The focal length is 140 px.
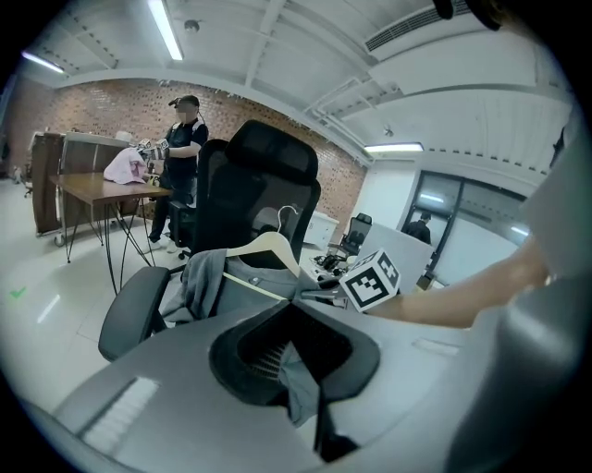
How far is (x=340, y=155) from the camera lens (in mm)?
2937

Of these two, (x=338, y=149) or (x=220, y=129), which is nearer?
(x=220, y=129)

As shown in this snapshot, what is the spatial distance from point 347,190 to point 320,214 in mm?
1184

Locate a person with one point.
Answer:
(184, 139)

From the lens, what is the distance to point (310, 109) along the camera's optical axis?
6.687 ft

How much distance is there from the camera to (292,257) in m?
0.322

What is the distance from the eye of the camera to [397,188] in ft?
8.910

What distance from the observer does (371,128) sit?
7.230ft

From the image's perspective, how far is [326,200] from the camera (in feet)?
10.706

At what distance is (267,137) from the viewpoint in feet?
1.432

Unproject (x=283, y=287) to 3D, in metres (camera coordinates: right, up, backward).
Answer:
(-0.019, -0.128, -0.321)

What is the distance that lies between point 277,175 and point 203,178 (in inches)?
10.72

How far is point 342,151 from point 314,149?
0.771 metres

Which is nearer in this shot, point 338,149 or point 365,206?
point 338,149

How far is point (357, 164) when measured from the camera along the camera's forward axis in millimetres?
3198

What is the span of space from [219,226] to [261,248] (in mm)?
243

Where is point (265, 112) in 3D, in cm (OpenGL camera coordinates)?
(-46.7, 223.7, -205.3)

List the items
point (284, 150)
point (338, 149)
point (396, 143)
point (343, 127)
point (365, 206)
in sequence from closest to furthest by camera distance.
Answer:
point (284, 150) → point (396, 143) → point (343, 127) → point (338, 149) → point (365, 206)
